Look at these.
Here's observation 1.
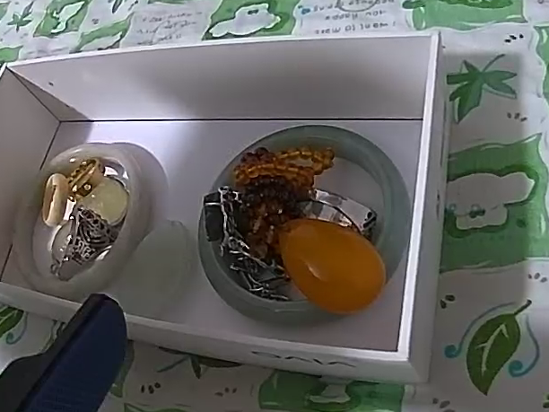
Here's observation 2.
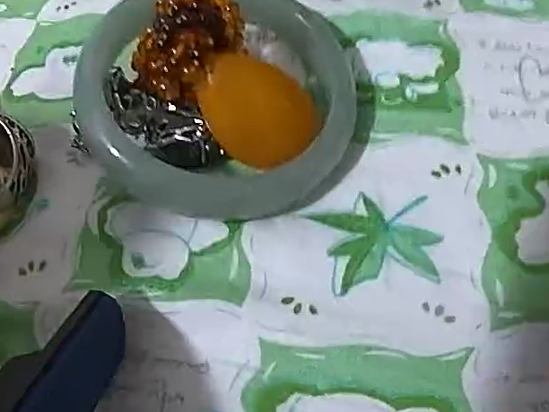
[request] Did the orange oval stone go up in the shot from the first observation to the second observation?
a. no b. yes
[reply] b
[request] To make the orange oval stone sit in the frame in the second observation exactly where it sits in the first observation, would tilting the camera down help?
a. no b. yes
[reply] a
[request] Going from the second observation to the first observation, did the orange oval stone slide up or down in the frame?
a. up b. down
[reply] b
